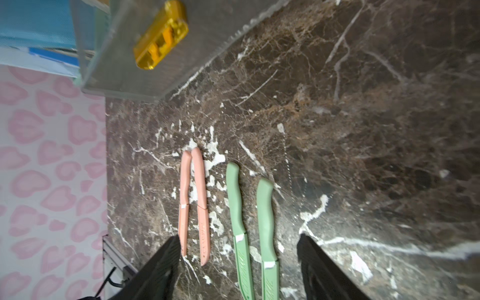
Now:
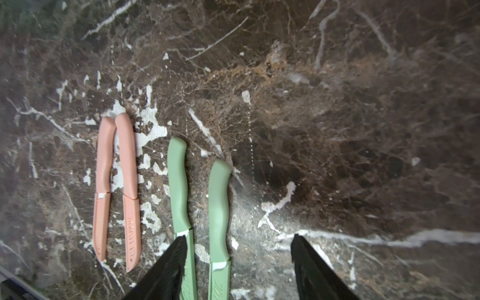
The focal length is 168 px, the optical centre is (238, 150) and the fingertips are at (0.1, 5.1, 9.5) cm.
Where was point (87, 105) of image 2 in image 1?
[173, 143]
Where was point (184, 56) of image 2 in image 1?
[234, 103]
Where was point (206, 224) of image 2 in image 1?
[257, 229]
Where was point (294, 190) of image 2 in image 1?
[327, 202]
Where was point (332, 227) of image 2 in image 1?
[366, 235]
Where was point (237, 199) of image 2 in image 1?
[279, 209]
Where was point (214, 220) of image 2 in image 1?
[263, 226]
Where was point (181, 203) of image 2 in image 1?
[237, 212]
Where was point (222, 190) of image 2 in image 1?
[267, 201]
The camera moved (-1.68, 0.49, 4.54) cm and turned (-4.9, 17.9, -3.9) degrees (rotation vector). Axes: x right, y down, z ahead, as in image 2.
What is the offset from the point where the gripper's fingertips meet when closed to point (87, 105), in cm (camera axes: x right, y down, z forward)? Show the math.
Match in image 1: (173, 143)
Lens distortion: small
With the camera's turn undone = (173, 143) rotated by (4.9, -17.9, 3.9) degrees = (102, 118)
Parallax in x = 102 − 87 = 15 px
Pixels from centre = 102 − 238 = -136 px
Depth = (focal length × move right − pixels from centre × move ahead) ÷ parallax = (168 × (-1.68) − (-136) × 4.54) ÷ 15 = (-282.24 − (-617.44)) ÷ 15 = 335.2 ÷ 15 = 22.3 cm
Right of the camera ≈ -20.1 cm
Down from the camera ≈ -5.6 cm
From the fingertips = (right, down, depth) − fingertips = (-20.1, -5.6, 22.3) − (0.1, 5.1, 9.5) = (-20.2, -10.7, 12.8) cm
Between the fingers? no
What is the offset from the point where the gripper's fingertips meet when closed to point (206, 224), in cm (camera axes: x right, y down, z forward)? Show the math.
Match in image 1: (257, 229)
Lens distortion: small, but non-square pixels can throw off triangulation
Depth ≈ 16.4 cm
Right of the camera ≈ -3.1 cm
Down from the camera ≈ 6.7 cm
From the fingertips = (right, down, depth) − fingertips = (-3.1, 6.7, 16.4) − (0.1, 5.1, 9.5) = (-3.2, 1.6, 6.9) cm
Between the fingers? no
